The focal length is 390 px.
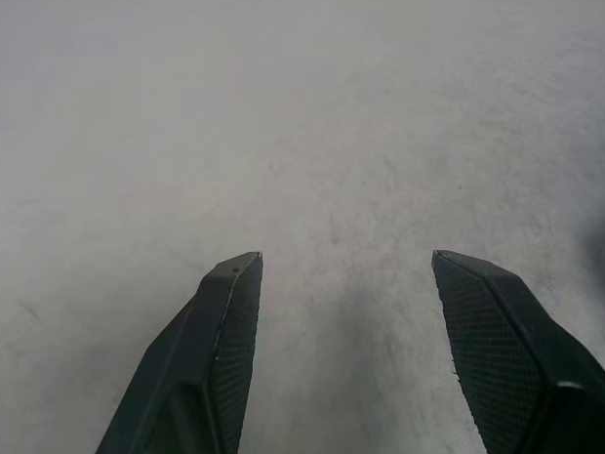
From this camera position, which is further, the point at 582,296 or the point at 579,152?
the point at 579,152

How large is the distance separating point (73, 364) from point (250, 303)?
0.065 m

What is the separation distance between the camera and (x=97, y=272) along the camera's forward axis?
138 millimetres

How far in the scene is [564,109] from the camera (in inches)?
7.86

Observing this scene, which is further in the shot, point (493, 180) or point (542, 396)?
point (493, 180)

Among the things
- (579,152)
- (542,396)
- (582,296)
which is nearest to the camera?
(542,396)

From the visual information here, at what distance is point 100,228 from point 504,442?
14.8 centimetres

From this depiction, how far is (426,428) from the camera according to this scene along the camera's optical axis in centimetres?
10.7

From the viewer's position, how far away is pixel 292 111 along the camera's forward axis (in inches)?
7.98

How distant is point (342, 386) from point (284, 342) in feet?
0.074

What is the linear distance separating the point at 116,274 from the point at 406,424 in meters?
0.108

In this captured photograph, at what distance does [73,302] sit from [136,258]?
0.025 metres

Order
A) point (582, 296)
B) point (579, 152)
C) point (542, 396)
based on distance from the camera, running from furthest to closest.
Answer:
point (579, 152), point (582, 296), point (542, 396)

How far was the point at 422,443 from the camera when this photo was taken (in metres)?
0.104

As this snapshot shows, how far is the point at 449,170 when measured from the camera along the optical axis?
171mm

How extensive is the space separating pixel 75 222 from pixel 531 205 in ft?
0.610

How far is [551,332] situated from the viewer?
2.50 inches

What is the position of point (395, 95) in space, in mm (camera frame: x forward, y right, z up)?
(210, 51, 72)

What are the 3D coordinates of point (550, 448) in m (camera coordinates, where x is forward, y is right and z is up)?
(0.060, 0.040, -0.036)

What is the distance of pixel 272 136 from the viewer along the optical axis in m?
0.190

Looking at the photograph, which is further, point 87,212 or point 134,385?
point 87,212

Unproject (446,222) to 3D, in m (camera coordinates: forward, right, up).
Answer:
(0.153, 0.057, 0.002)

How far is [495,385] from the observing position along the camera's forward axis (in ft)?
0.228
